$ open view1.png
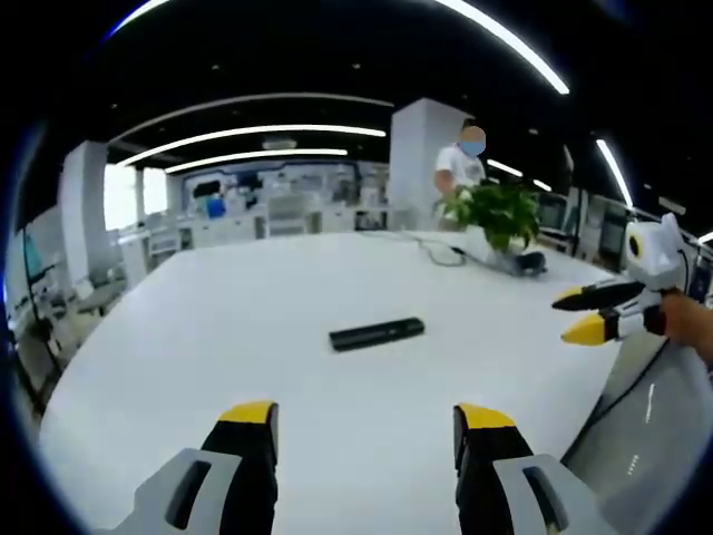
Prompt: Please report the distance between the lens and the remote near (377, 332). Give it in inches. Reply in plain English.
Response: The depth of the remote near (377, 332) is 13.8 inches.

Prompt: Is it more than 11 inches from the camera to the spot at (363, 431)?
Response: No.

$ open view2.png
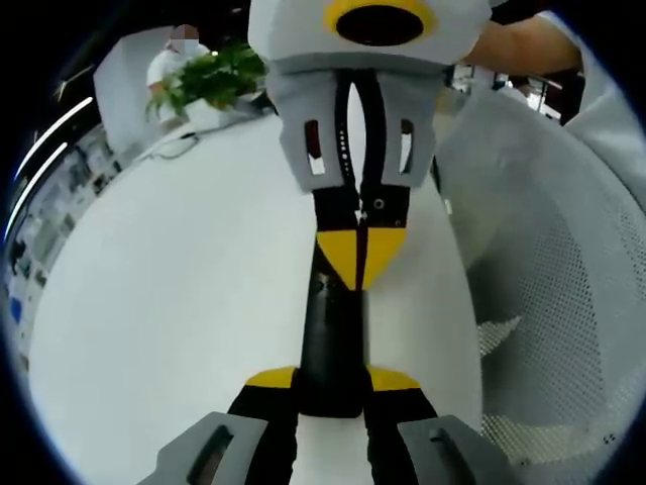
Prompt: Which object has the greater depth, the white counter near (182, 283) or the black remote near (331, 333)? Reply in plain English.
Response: Measured from the camera, the farther of the white counter near (182, 283) and the black remote near (331, 333) is the white counter.

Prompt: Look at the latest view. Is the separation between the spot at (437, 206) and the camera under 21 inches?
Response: Yes.

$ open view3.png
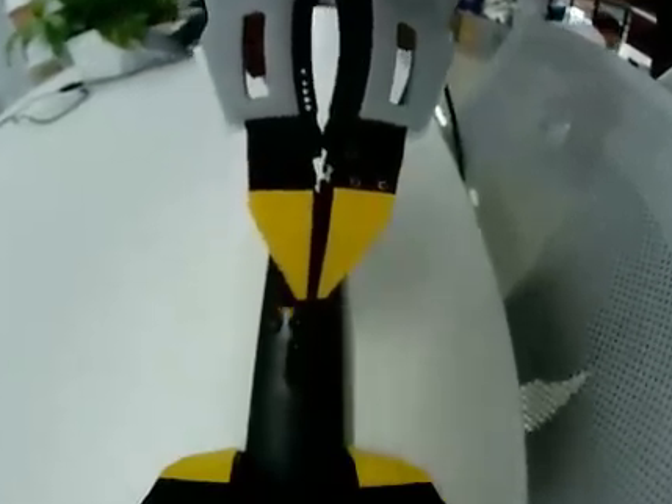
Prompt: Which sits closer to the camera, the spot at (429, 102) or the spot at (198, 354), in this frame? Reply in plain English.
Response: Comparing the spot at (429, 102) with the spot at (198, 354), the nearer to the camera is the spot at (429, 102).

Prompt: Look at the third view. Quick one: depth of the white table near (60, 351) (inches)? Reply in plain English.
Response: The distance between the camera and the white table near (60, 351) comes out to 5.4 inches.

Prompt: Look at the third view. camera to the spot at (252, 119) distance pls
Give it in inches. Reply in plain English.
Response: The estimated depth of the spot at (252, 119) from the camera is 3.5 inches.

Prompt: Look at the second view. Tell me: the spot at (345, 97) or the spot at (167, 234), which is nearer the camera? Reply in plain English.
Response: Out of the spot at (345, 97) and the spot at (167, 234), closest to the camera is the spot at (345, 97).

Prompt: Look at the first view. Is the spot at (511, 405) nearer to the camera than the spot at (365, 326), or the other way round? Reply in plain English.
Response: Of the spot at (365, 326) and the spot at (511, 405), the shallower in depth is the spot at (511, 405).

